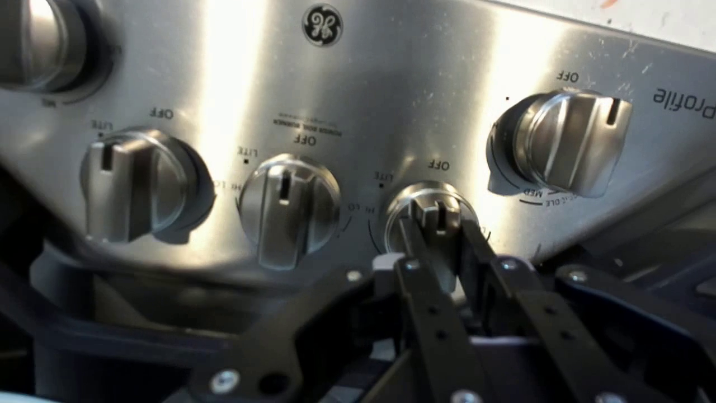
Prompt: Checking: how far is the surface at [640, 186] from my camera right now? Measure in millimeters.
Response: 200 mm

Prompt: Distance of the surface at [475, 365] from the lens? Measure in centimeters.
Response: 7.8 cm

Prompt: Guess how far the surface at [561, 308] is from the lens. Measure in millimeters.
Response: 98 mm

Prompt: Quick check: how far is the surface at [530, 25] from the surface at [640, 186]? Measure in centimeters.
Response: 9.6 cm

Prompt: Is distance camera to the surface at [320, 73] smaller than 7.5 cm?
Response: No

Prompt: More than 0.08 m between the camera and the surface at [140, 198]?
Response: Yes

